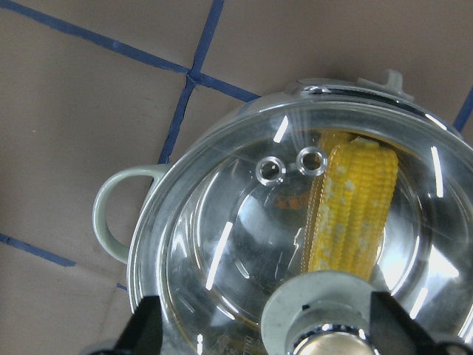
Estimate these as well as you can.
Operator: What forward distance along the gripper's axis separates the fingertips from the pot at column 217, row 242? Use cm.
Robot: 14.2cm ahead.
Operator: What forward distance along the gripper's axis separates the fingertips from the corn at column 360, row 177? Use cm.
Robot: 7.7cm ahead.
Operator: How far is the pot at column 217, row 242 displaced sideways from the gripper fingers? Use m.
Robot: Probably 0.030m to the left.
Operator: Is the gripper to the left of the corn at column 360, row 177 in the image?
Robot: yes
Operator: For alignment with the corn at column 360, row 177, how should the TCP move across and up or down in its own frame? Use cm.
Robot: Shift 7.0cm to the right and 4.9cm up.
